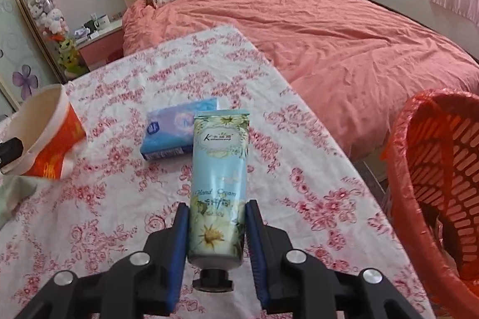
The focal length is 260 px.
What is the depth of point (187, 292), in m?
0.146
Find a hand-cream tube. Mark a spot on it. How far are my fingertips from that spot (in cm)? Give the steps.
Where the fingertips would meet: at (221, 220), depth ~ 12.9 cm
Hand-cream tube: at (218, 186), depth ~ 12.2 cm
Forward = object depth - fingertip depth = 12.2 - 12.9 = -0.7 cm
Right of the fingertips ~ -0.1 cm
Down from the fingertips ~ -1.9 cm
Distance = sqrt(forward**2 + right**2 + down**2) = sqrt((-0.7)**2 + (-0.1)**2 + (-1.9)**2) = 2.0 cm
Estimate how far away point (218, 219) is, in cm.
10.9
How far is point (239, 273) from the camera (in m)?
0.149
